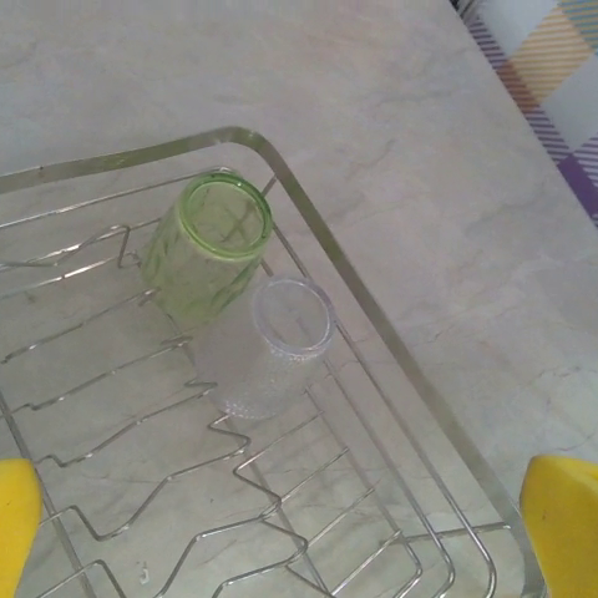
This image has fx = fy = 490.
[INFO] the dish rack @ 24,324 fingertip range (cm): 27.5
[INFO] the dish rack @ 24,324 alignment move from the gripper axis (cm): left by 16.3, down by 7.9
